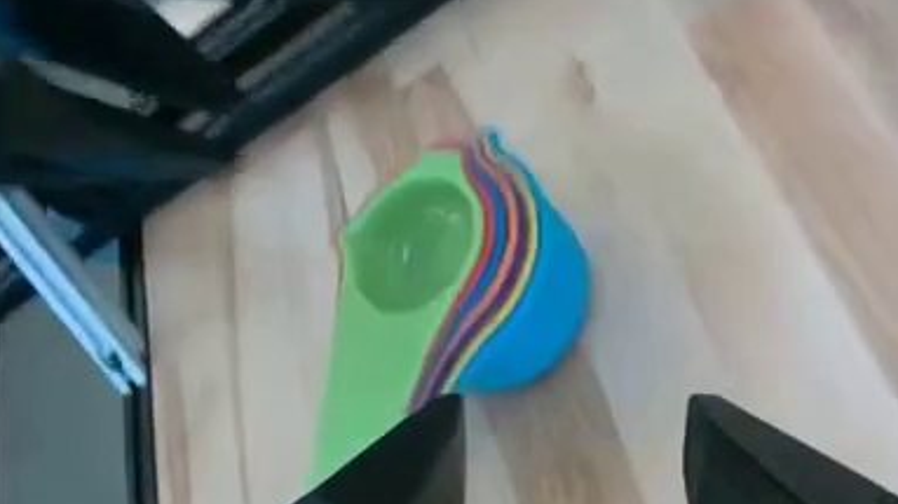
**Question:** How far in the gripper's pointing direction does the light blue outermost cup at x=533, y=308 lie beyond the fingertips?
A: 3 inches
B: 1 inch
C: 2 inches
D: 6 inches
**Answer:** D

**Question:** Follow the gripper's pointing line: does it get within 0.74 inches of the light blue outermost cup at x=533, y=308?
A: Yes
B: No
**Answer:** B

